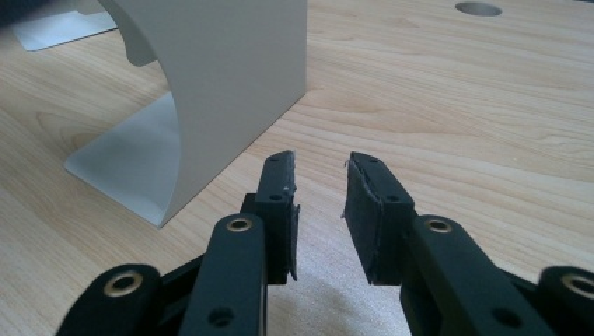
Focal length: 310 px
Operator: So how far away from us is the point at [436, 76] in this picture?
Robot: 24.1 cm.
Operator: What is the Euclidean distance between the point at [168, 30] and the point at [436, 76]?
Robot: 20.6 cm.
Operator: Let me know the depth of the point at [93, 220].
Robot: 14.7 cm.
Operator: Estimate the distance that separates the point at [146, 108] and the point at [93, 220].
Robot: 9.5 cm.
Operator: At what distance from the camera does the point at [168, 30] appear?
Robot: 11.3 cm.
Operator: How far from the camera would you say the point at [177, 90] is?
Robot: 12.5 cm.
